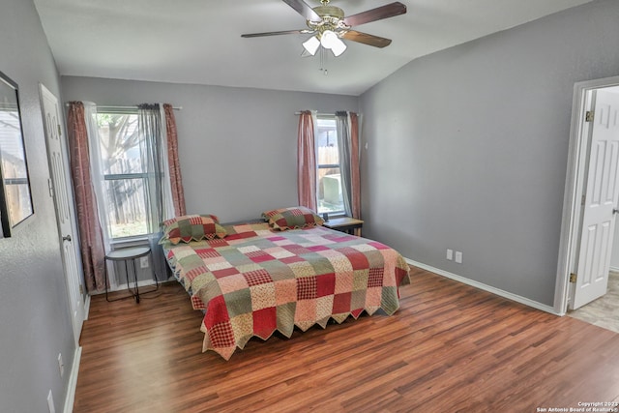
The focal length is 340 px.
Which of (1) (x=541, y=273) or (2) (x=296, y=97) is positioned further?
(2) (x=296, y=97)

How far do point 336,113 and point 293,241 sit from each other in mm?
2278

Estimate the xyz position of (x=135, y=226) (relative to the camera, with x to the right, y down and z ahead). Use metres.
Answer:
(-2.02, 0.24, 3.91)

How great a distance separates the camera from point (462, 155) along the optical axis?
3.67 meters

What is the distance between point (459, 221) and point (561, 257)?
1039 millimetres

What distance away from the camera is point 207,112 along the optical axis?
13.6 ft

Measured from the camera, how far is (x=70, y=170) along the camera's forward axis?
3.42 metres

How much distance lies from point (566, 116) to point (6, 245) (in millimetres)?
3715

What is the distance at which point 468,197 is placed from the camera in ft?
12.0

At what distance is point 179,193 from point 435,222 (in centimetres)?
310

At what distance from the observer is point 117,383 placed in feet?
7.24

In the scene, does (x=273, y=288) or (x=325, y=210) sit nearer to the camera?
(x=273, y=288)

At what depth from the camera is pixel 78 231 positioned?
3521mm

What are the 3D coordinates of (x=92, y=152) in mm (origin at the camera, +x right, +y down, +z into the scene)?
(-2296, -573, 3543)

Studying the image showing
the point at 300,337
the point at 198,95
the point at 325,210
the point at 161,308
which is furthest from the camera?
the point at 325,210

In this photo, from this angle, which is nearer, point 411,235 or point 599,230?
point 599,230

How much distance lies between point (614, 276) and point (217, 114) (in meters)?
5.05

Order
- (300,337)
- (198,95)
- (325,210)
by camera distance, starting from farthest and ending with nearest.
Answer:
(325,210), (198,95), (300,337)

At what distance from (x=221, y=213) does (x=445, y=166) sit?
280 centimetres

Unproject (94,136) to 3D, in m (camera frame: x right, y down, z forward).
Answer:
(-2.28, -0.74, 3.55)

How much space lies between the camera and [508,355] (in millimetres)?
2412

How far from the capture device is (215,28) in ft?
9.55

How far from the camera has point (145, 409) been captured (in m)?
1.97
